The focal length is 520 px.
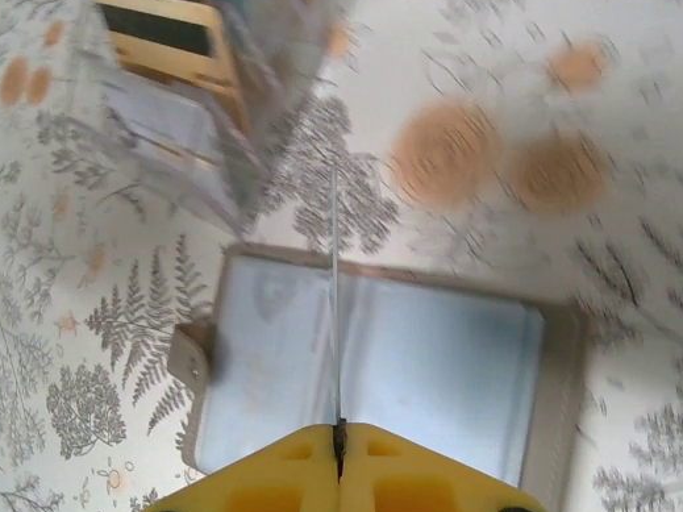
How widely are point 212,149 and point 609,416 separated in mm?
171

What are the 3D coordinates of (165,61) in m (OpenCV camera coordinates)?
(-0.078, -0.086, 0.225)

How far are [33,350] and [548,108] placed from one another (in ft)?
1.05

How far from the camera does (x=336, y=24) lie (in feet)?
0.76

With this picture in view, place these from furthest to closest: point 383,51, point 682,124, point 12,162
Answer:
point 12,162 > point 383,51 > point 682,124

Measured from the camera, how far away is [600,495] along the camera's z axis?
15.3cm

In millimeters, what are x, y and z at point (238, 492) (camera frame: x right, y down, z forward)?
(-14, 32, 70)

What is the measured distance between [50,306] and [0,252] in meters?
0.08

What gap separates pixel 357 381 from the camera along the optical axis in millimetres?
191

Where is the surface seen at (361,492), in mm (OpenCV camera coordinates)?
(3, 31, 67)

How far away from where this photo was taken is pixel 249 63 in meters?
0.20

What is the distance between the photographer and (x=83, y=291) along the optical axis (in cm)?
29.9

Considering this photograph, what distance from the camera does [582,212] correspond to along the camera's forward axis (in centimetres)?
16.7

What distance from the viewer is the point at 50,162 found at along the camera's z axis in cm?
33.9

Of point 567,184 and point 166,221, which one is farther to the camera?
point 166,221

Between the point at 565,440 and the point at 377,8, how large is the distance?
0.600 feet

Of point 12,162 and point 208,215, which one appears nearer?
point 208,215

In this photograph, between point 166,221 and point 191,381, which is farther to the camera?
point 166,221

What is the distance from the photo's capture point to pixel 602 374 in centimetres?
15.8

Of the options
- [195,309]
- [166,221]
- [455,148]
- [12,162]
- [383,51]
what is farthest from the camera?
[12,162]

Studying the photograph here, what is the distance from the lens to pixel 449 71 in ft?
0.65

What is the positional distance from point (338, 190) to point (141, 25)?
113 millimetres

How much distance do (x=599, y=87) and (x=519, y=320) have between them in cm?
8.1
